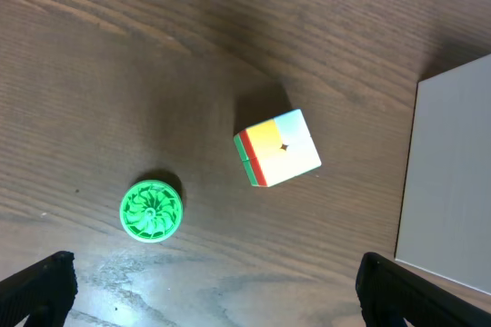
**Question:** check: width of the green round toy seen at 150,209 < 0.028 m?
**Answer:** no

